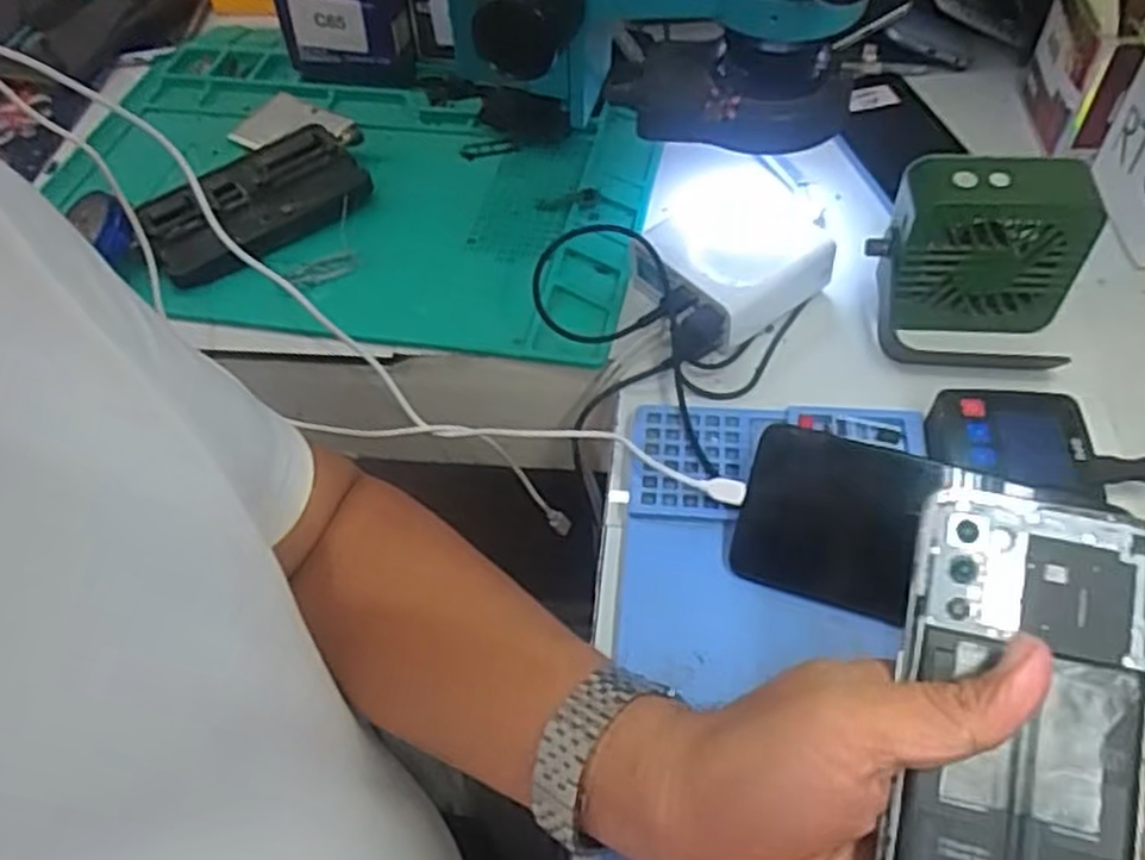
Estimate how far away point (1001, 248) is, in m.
0.43
